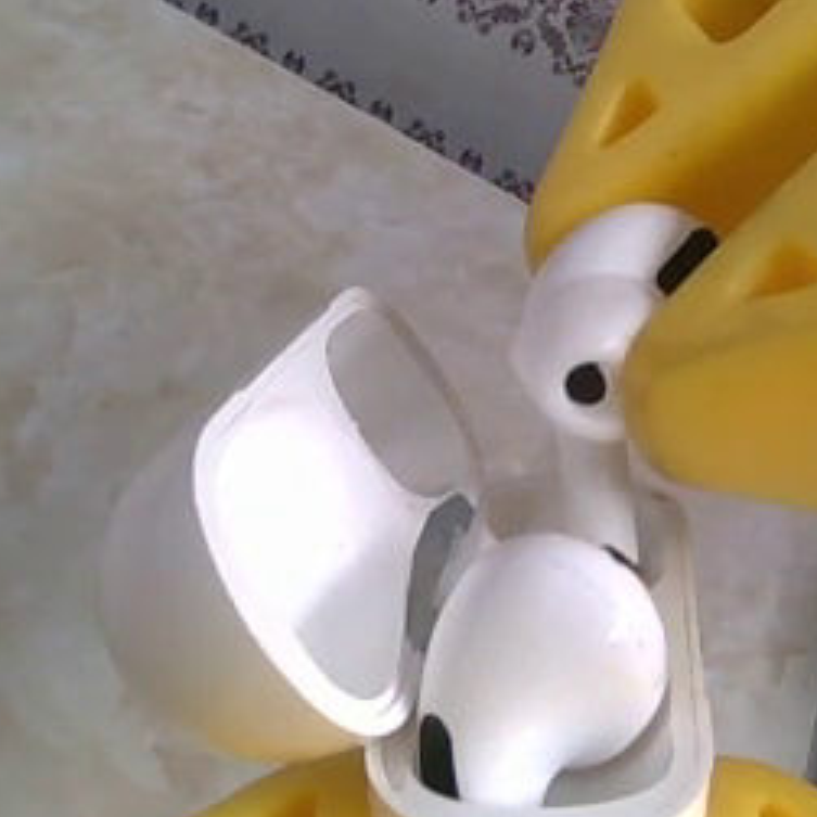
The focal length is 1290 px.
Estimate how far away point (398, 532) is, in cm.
9.2
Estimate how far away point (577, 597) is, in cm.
7.6
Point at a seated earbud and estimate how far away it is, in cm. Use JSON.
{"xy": [551, 655], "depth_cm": 7.5}
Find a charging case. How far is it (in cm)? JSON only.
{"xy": [262, 581], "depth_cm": 7.4}
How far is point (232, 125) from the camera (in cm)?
59.9
